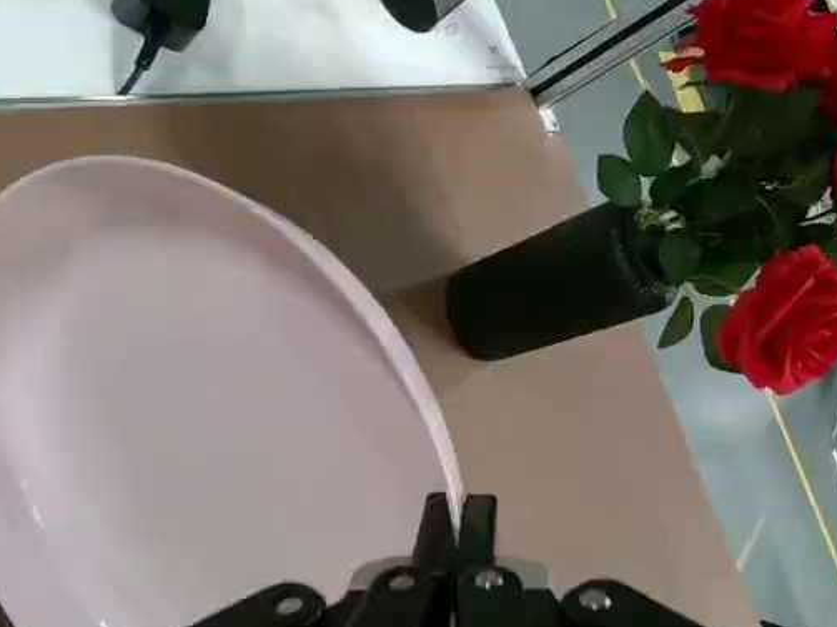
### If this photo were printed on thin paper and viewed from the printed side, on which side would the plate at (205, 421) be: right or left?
left

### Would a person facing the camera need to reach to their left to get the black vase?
yes

